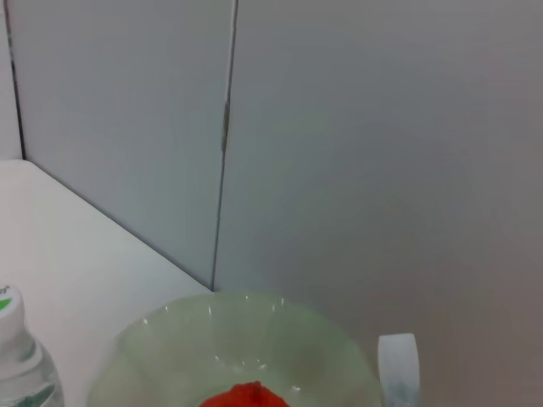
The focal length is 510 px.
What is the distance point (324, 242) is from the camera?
1.439 feet

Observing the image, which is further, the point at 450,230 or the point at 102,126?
the point at 102,126

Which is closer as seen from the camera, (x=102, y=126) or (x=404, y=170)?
(x=404, y=170)

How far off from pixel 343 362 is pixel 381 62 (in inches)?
9.48

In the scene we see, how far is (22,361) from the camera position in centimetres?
27.7

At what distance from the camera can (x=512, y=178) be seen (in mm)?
322

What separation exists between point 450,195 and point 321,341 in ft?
0.578

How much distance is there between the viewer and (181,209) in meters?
0.560

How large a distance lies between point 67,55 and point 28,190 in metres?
0.198

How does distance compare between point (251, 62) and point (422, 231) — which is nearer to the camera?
point (422, 231)

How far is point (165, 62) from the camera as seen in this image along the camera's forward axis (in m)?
0.499

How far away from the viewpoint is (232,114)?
462 millimetres

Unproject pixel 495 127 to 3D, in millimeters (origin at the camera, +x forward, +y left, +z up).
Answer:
(319, -135, 47)

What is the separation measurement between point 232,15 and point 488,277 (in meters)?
0.283

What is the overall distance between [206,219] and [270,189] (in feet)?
0.343

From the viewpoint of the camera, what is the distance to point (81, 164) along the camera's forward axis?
2.193 feet

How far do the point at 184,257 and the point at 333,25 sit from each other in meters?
0.320

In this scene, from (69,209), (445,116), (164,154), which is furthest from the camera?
(69,209)

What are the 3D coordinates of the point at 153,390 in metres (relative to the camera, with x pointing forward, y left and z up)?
(0.424, 0.101, -0.152)

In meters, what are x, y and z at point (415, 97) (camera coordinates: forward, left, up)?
(0.346, -0.093, 0.072)

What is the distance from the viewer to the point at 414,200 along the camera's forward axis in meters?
0.371

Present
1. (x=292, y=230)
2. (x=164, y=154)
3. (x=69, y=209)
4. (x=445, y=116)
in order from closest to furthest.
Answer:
1. (x=445, y=116)
2. (x=292, y=230)
3. (x=164, y=154)
4. (x=69, y=209)

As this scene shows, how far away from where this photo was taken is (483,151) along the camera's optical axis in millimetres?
329
